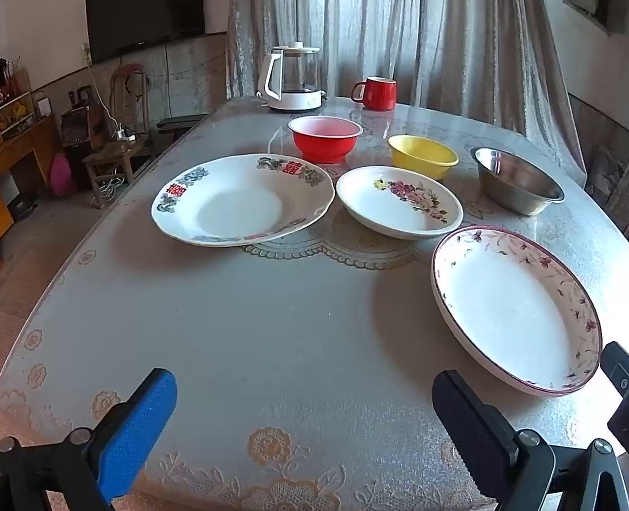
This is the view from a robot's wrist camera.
Along the optical axis, what's the offset from pixel (139, 371) to pixel (501, 331) in cm?
roughly 3.6 cm

Judging from the image, how far is pixel (139, 371) from pixel (501, 331) in cm?
roughly 30.4 cm

Give the depth of pixel (112, 95) relative to the camera. Use cm.
roughly 172.6 cm

Can you measure pixel (469, 115) to pixel (213, 233) in cm?
roughly 190.5 cm

Measure the straight-line distance from pixel (389, 288) to pixel (112, 95). Use cm.
roughly 249.5 cm

